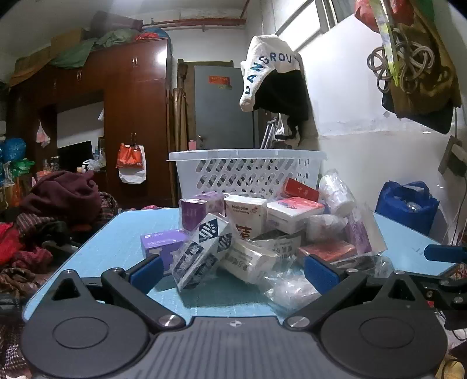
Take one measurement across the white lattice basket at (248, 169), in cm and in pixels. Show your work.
Real size ≈ 24.8 cm
Edge pixels: (178, 172), (318, 175)
Apparent size = √((318 − 178)² + (175 − 172)²) = 140 px
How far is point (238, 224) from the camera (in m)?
0.262
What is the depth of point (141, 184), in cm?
236.9
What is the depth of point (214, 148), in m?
2.758
